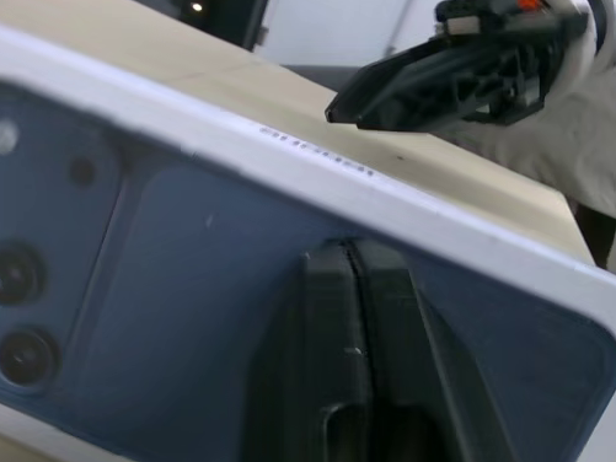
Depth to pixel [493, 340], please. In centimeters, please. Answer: That's 10.5 cm.
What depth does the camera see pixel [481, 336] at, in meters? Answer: 0.105 m or so.
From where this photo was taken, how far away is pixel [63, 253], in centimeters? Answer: Estimated at 10.3 cm.
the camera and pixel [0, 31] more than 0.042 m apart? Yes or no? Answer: yes
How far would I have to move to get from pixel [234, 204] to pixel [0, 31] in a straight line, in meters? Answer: Roughly 0.062 m.
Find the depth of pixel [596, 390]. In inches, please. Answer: 4.1 in or so.
